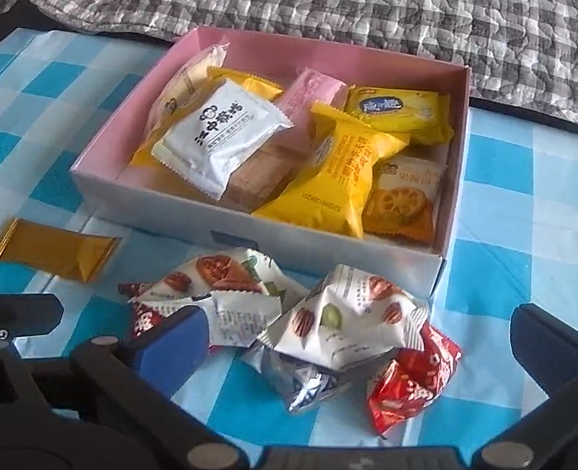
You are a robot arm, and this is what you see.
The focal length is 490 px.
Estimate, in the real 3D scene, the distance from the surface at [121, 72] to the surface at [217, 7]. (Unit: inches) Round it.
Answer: 5in
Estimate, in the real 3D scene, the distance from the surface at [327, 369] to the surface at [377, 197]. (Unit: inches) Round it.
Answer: 5in
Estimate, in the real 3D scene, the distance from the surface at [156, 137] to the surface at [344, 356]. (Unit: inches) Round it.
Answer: 8in
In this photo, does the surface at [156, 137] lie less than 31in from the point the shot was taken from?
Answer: yes
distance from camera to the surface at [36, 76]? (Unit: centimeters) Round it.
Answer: 47cm
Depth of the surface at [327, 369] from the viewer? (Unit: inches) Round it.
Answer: 10in
